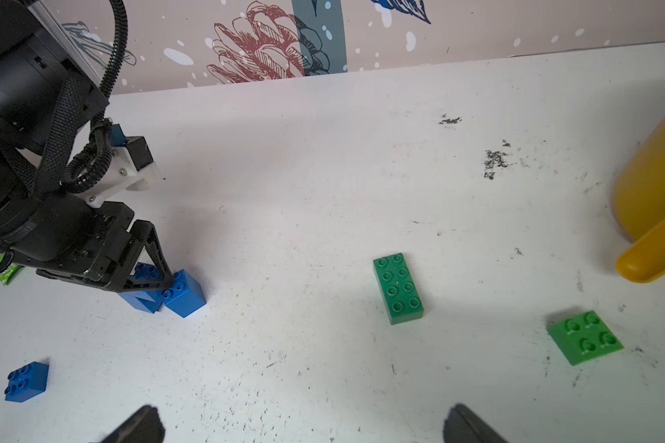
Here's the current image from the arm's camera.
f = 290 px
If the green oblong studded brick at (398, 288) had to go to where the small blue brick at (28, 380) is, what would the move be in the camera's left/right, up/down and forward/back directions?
Left: 41.6 centimeters, down: 10.5 centimeters, forward: 4.7 centimeters
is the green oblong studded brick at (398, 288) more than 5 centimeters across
No
